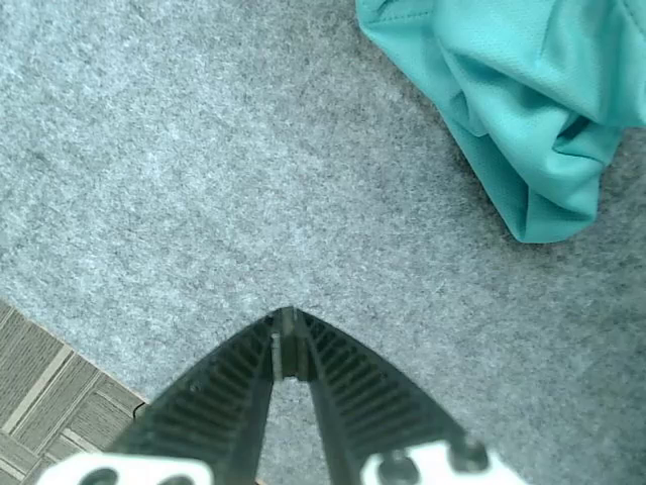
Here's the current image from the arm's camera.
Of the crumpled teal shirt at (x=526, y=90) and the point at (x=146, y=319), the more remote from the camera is the point at (x=146, y=319).
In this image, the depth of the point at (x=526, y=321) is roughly 8.7 in.
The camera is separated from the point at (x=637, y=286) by 8.4 in.
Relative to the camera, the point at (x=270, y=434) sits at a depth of 9.8 in.
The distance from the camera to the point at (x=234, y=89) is 7.9 in.
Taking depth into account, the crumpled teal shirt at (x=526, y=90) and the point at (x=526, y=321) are 4.4 in apart.
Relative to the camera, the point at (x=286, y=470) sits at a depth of 10.0 in.
